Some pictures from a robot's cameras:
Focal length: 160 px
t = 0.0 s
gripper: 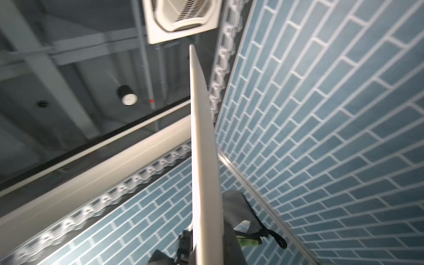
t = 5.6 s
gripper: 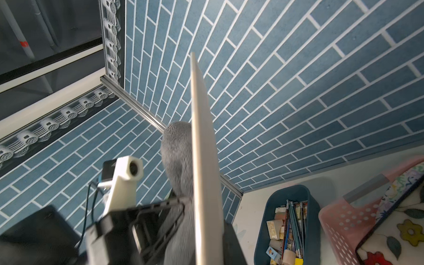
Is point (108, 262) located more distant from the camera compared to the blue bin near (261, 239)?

No

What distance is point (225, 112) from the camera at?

614 mm

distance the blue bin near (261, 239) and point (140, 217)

448 mm

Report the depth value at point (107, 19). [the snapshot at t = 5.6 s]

591 mm

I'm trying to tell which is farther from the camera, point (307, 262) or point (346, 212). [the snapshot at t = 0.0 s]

Point (307, 262)

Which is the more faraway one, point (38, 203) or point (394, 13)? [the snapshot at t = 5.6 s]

Point (38, 203)

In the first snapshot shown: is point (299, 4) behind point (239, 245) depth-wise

Yes

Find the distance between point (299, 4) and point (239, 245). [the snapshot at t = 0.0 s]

535 mm

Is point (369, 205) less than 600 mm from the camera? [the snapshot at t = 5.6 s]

Yes

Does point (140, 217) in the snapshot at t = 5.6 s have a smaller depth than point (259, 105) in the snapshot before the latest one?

Yes

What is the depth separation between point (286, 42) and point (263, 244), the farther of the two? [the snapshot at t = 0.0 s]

317 mm

